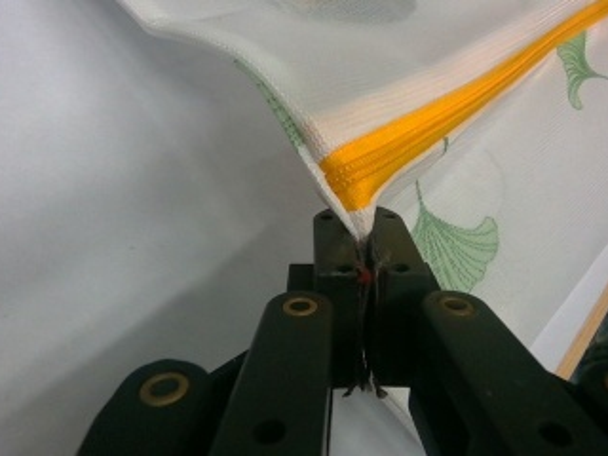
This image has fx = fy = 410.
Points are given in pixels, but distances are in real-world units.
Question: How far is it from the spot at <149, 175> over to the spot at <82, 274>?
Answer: roughly 3.3 cm

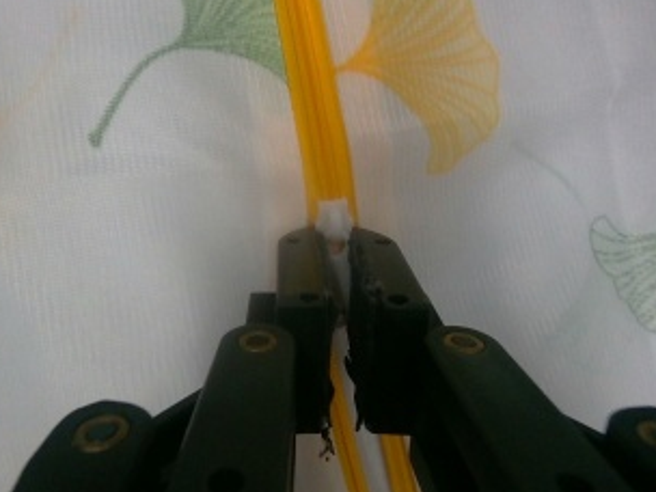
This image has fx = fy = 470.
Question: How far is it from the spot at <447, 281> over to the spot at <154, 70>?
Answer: roughly 9.0 cm

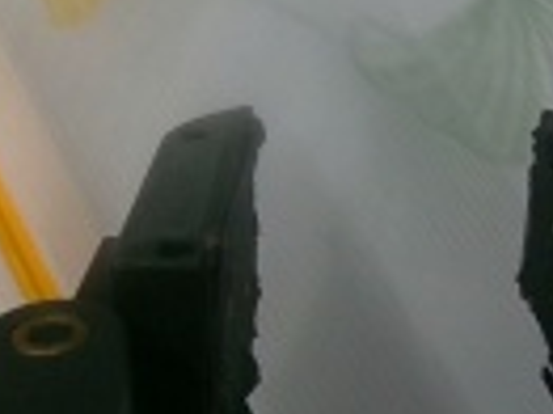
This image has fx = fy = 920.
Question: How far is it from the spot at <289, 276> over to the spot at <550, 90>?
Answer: roughly 5.3 cm

